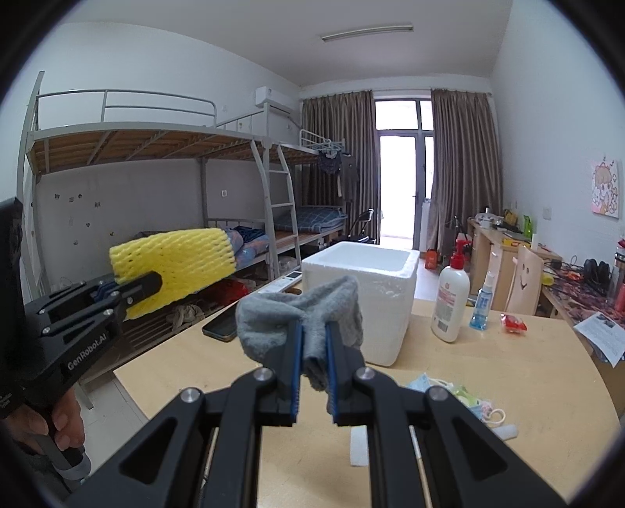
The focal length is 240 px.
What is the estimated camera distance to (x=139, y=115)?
61.09 inches

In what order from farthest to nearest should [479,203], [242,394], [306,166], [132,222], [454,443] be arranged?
[306,166]
[479,203]
[132,222]
[242,394]
[454,443]

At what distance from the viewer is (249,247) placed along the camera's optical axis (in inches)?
74.74

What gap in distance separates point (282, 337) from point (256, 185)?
11.283 ft

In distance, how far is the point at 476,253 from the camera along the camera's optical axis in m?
2.148

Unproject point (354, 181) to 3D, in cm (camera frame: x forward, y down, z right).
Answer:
(357.5, -133.4, 66.2)

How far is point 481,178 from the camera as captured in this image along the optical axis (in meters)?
2.692

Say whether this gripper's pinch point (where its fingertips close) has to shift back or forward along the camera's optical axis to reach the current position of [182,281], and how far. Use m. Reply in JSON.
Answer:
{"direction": "forward", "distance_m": 0.053}

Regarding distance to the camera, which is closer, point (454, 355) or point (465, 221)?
point (454, 355)

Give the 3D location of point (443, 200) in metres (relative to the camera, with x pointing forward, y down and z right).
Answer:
(3.034, -0.964, 1.914)

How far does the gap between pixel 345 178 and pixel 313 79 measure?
2.031 metres

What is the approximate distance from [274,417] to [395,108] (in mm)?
4272

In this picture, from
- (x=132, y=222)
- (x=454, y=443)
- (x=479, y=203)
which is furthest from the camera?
(x=479, y=203)

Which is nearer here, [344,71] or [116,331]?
[116,331]

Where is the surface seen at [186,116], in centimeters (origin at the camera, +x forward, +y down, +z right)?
(202.4, -169.0, -141.9)

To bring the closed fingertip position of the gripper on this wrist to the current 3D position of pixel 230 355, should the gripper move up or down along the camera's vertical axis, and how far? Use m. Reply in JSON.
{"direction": "down", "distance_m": 0.123}

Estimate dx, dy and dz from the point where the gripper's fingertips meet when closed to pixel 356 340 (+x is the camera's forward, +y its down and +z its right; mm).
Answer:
(12, 9, 26)

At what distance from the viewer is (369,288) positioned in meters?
0.334

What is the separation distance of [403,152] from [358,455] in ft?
13.061

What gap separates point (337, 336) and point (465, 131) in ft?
12.827

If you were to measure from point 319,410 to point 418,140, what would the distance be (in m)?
3.943

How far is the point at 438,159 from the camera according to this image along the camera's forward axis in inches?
115.46

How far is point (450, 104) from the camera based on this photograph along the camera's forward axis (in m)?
2.541

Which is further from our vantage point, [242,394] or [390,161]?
[390,161]

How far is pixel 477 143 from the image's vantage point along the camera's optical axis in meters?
2.551

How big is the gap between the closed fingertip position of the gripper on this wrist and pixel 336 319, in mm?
14

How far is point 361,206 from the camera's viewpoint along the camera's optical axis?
3.728 meters
